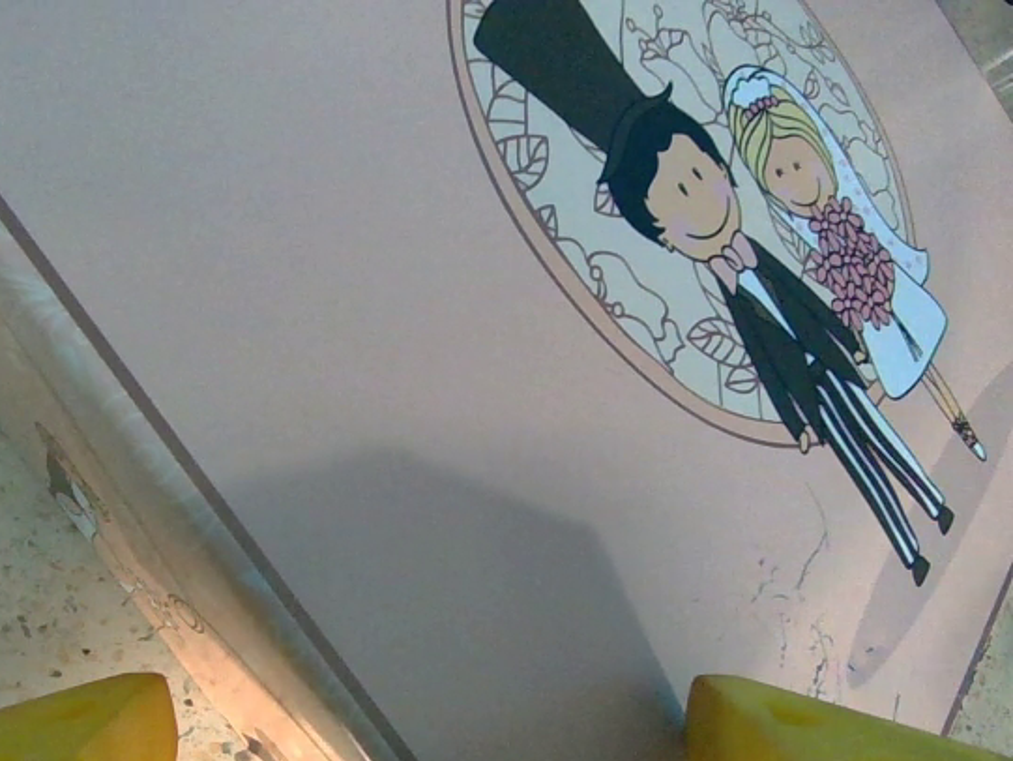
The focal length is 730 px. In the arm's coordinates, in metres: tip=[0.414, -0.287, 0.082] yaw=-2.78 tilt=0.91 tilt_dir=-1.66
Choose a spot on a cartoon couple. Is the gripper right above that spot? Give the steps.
Cartoon couple: pixel (665, 173)
Spot straight below the gripper: (423, 716)
Offset right in the picture ≈ 0.037 m
Offset up in the picture ≈ 0.087 m
Picture right, in the arm's axes = (cos(yaw), sin(yaw)) = (cos(-2.78), sin(-2.78)) = (-0.935, -0.354)
Picture up, in the arm's axes = (-sin(yaw), cos(yaw)) = (0.354, -0.935)
Move = offset right · picture right + offset up · picture up = 0.037 · (-0.935, -0.354) + 0.087 · (0.354, -0.935) = (-0.004, -0.094) m
Goal = tip + move = (0.414, -0.287) + (-0.004, -0.094) = (0.410, -0.381) m
Length of the move = √((-0.004)² + (-0.094)²) = 0.094 m
Lined up (within 0.02 m)? 0.094 ≥ 0.02, so no
